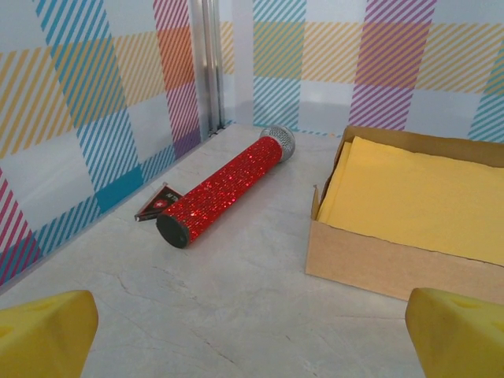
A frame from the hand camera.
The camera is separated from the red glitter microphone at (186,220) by 27.1 centimetres.
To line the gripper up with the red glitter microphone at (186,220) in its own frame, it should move 5.4 centimetres to the left and 7.0 centimetres down.
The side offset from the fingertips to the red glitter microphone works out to 5.4 centimetres to the left.
